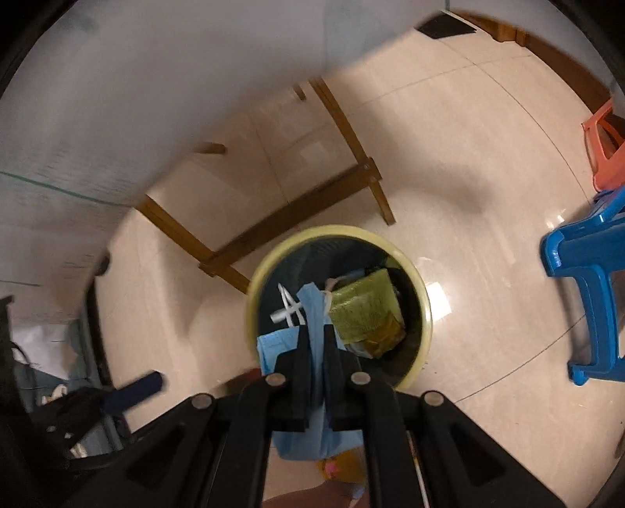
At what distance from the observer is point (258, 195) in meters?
0.652

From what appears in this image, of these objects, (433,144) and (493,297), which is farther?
(433,144)

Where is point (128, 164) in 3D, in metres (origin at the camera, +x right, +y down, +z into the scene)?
(-0.078, -0.044, 0.071)

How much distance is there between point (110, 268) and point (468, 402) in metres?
1.707

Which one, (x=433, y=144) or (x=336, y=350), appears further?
(x=433, y=144)

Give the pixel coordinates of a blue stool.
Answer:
(586, 297)

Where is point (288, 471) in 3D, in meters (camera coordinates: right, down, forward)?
(-0.073, 0.602, 0.519)

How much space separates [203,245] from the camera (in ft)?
1.582

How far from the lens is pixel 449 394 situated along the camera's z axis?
1.352 ft

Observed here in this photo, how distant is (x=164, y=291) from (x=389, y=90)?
1017mm

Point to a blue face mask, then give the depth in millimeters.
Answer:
[312,304], 133 millimeters

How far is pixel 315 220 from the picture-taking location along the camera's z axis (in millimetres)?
571

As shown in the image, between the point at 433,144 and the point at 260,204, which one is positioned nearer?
the point at 433,144

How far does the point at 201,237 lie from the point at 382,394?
2.545ft

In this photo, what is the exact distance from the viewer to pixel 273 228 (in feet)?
1.419

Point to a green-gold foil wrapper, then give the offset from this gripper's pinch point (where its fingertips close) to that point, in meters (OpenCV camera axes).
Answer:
(363, 308), offset (0.090, 0.035, 0.294)

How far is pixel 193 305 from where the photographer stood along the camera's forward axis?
0.700 meters

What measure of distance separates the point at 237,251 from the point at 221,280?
9.50 inches

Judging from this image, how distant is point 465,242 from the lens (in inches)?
17.19

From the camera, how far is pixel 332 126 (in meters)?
0.592
